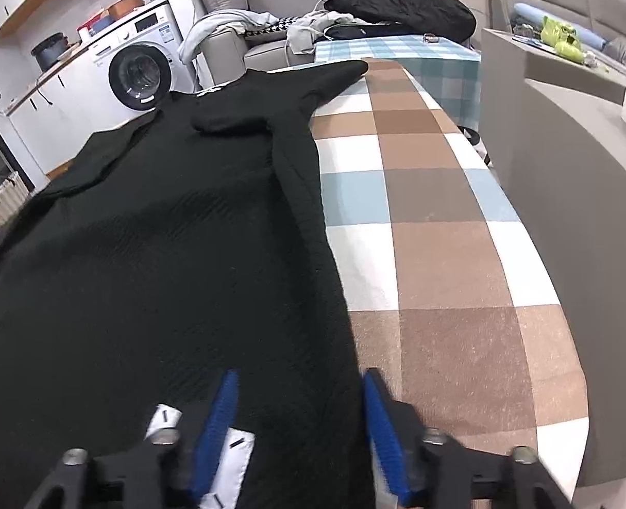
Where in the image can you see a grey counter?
[592,175]

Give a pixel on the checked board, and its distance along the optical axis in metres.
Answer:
(427, 231), 0.186 metres

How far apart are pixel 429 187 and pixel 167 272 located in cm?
19.4

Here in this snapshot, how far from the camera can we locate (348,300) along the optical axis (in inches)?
6.30

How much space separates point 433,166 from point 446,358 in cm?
16.5

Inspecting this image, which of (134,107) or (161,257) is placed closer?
(161,257)

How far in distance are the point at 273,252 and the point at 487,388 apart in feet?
0.47

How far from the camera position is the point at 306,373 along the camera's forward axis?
0.14 metres

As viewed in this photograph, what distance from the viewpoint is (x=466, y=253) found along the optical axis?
169mm

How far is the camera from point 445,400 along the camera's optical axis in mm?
115

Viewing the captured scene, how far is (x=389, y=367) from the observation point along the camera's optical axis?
130 millimetres

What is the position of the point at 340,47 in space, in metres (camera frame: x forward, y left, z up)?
(1.117, -0.125, 0.883)

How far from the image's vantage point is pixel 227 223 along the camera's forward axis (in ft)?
0.72

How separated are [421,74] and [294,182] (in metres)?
0.99

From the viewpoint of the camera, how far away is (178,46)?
1.64 metres

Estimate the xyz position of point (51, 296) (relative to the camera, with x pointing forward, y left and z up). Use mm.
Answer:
(209, 236, -29)

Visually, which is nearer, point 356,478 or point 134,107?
point 356,478

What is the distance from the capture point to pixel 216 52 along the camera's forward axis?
1.51 metres

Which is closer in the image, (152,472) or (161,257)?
(152,472)
